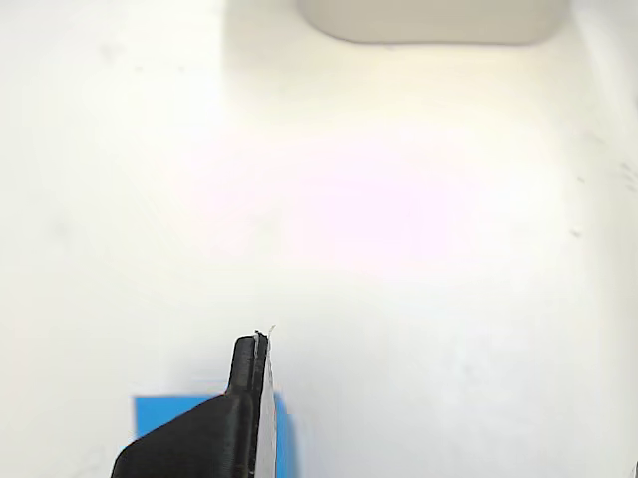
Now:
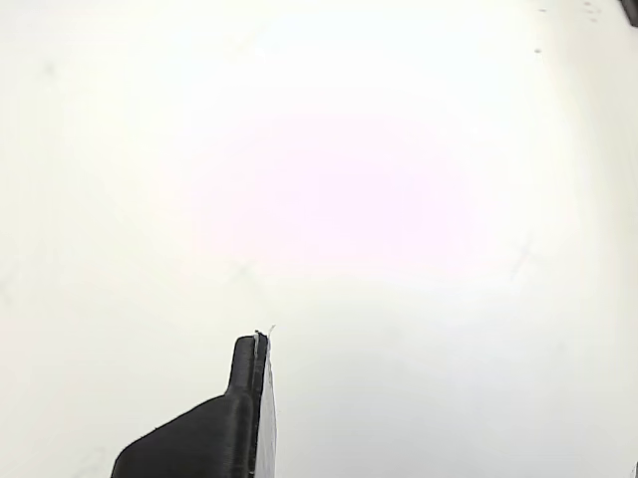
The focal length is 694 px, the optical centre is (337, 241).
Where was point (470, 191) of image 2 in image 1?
[489, 396]
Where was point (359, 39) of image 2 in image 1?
[378, 216]
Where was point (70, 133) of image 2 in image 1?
[73, 311]
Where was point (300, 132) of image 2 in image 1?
[318, 331]
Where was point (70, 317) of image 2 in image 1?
out of view
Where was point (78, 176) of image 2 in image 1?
[86, 363]
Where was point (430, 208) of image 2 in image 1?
[450, 416]
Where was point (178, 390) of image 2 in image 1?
out of view
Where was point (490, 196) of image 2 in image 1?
[510, 401]
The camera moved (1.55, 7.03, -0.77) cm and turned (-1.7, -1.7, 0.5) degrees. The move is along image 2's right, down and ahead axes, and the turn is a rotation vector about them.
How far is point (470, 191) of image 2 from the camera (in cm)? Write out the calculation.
Match in image 1: (489, 396)
Lens distortion: too large to triangulate
Depth by eye ≈ 25.8 cm
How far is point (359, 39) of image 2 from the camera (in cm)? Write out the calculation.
Match in image 1: (378, 216)
Lens distortion: too large to triangulate
Depth by eye ≈ 29.1 cm
